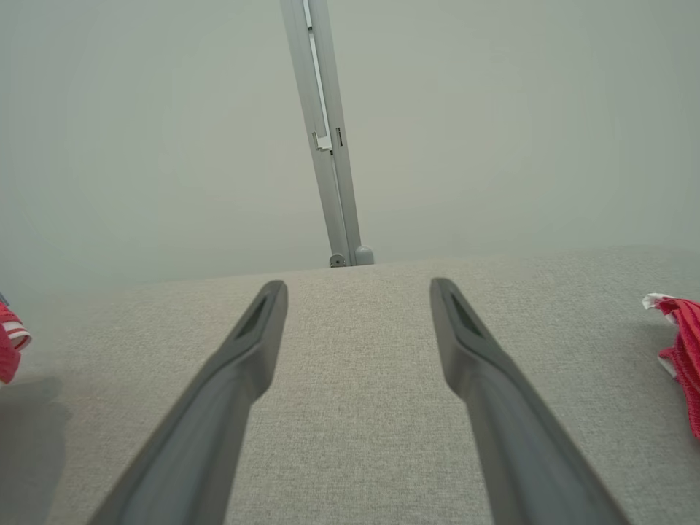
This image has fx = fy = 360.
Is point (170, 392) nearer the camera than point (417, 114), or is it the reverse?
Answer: point (170, 392)
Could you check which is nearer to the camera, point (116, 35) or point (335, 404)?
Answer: point (335, 404)
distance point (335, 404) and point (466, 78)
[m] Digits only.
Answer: 0.600
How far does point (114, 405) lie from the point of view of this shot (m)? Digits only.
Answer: 0.309
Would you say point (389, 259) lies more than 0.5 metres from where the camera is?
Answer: yes
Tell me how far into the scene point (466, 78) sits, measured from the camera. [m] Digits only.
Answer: 0.631
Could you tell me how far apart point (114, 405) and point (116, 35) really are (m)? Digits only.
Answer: 0.671
